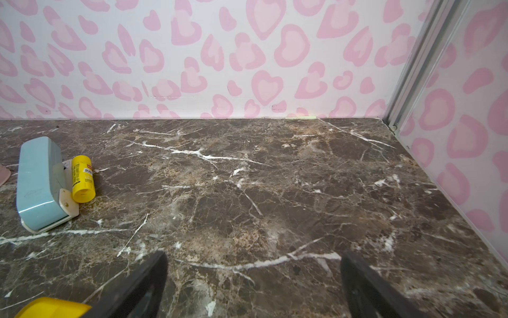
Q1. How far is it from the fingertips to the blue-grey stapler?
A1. The blue-grey stapler is 28.3 centimeters away.

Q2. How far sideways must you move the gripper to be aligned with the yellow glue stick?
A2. Around 24.8 centimeters to the left.

